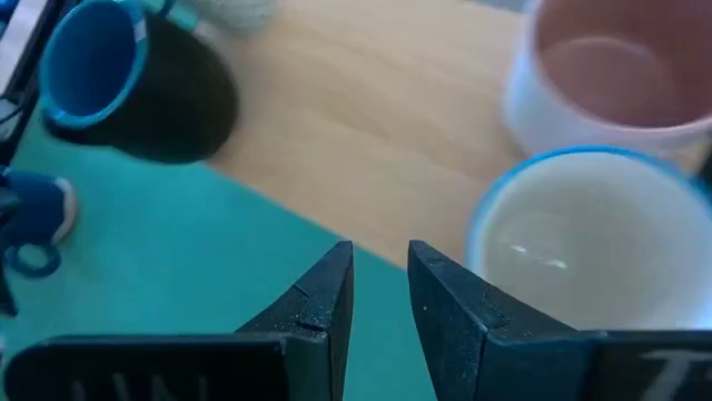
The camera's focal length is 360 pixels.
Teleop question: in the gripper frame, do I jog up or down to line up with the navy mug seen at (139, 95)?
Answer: For pointing at the navy mug seen at (139, 95), the required vertical shift in the gripper frame is up.
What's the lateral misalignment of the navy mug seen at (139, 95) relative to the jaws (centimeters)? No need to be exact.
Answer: Close to 14 centimeters left.
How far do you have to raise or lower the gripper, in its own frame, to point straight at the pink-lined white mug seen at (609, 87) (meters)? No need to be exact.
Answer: For the arm to point straight at the pink-lined white mug seen at (609, 87), its up/down shift in gripper coordinates is 0.04 meters up.
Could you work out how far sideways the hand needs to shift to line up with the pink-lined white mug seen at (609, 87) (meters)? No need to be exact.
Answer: For the pink-lined white mug seen at (609, 87): 0.15 meters right.
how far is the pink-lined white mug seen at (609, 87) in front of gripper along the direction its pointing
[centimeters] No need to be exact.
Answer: Approx. 14 centimeters.
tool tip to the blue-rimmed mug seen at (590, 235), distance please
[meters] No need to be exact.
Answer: 0.10 meters in a straight line.
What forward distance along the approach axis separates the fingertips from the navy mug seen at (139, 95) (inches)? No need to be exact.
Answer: I'd say 5 inches.
